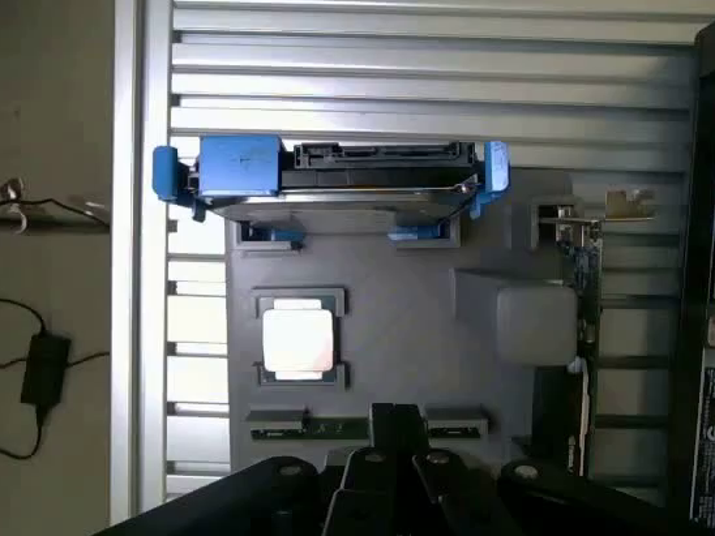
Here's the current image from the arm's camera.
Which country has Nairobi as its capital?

Kenya

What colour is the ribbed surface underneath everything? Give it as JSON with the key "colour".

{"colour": "silver"}

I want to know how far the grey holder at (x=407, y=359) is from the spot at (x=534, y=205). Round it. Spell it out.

twelve centimetres

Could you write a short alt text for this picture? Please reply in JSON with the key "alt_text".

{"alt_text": "Top-down view of computer-style parts resting in a fixture on a ribbed metal surface, with a dark gripper at the bottom edge"}

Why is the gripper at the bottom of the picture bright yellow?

It isn't yellow; it's black.

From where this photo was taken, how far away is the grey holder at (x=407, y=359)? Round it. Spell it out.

thirty-two centimetres

